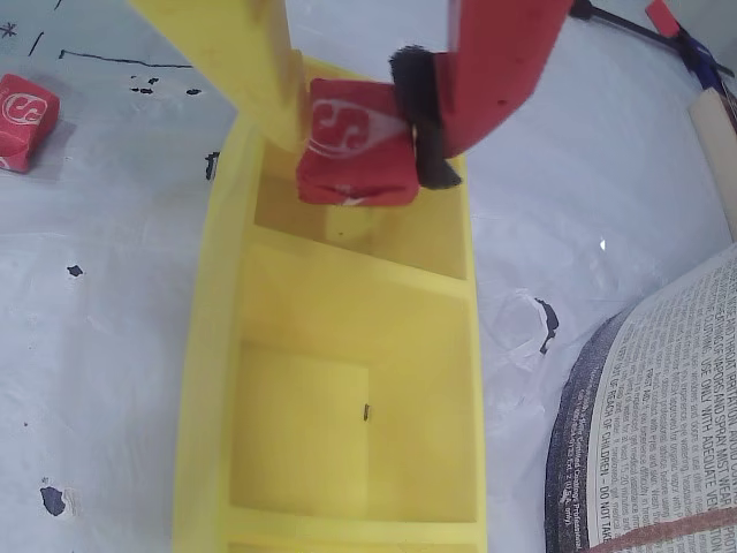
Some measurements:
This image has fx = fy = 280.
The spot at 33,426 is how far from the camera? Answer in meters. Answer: 0.124 m
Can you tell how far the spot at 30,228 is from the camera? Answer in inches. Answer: 5.6 in
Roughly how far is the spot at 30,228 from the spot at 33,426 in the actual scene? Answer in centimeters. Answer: 9.6 cm
